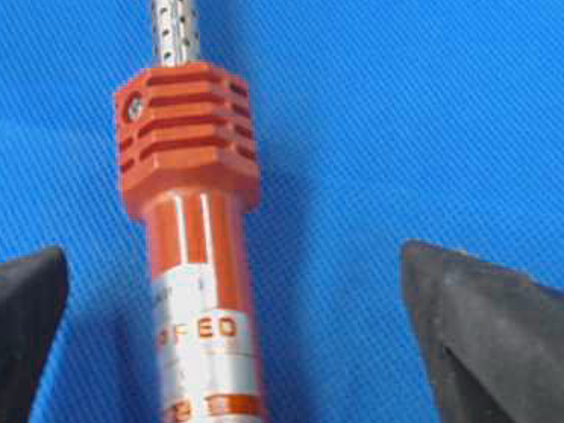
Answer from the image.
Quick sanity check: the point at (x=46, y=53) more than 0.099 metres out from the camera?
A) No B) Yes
B) Yes

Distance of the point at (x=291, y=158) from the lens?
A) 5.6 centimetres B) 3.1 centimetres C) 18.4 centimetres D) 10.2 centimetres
C) 18.4 centimetres

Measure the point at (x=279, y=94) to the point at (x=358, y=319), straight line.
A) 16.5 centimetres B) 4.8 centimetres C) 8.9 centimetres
B) 4.8 centimetres

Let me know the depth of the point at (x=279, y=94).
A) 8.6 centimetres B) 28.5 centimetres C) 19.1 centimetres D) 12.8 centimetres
C) 19.1 centimetres

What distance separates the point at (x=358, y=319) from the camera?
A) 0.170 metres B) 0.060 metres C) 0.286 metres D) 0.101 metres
A) 0.170 metres

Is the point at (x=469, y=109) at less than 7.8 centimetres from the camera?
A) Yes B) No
B) No

